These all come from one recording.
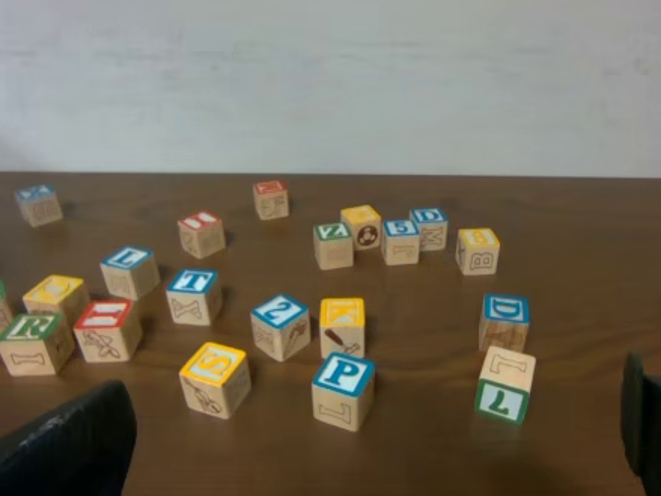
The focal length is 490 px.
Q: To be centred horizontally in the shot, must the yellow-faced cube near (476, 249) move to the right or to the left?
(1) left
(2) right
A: (1)
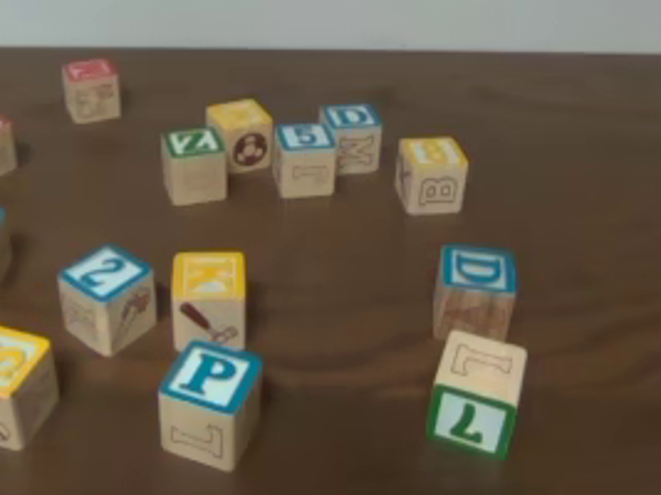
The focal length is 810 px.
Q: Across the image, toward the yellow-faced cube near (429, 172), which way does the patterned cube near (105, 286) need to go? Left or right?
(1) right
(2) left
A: (1)
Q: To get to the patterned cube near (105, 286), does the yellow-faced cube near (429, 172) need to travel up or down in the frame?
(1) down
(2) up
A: (1)
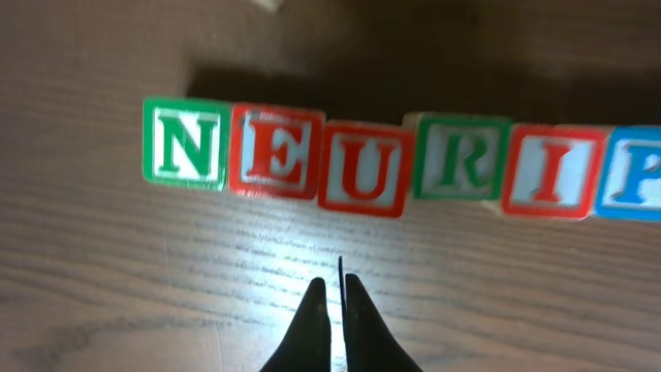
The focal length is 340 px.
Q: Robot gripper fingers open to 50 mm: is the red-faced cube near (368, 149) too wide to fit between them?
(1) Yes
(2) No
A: (2)
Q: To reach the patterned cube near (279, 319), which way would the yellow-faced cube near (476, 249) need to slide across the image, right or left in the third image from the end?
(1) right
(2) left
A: (2)
